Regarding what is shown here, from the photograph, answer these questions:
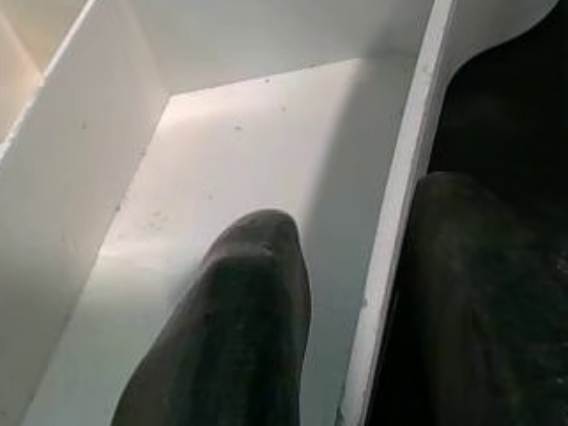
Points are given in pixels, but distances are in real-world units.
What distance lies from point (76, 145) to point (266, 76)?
0.044 metres

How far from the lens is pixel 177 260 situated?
13.2 cm

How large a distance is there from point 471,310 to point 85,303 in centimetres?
8.5

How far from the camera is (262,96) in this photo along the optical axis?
0.151 m

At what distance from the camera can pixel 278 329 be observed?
0.234 ft

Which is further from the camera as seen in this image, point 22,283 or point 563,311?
point 22,283

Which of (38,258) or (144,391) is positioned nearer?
(144,391)

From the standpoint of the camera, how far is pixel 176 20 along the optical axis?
144 millimetres

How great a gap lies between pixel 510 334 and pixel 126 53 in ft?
0.336

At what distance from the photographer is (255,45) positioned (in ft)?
0.485

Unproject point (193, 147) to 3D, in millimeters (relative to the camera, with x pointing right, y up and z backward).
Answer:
(-19, 13, -149)

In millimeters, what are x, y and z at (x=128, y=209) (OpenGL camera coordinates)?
(-31, 1, -144)

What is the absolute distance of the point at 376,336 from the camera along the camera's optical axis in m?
0.076

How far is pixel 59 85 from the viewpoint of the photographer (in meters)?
0.126

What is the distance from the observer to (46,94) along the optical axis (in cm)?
12.3

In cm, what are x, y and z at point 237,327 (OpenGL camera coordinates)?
(-0.4, -1.1, -7.0)

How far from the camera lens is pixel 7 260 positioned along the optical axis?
11.8cm

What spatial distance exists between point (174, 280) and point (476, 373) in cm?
7.3

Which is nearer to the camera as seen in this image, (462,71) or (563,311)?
(563,311)

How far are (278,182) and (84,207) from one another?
0.037m
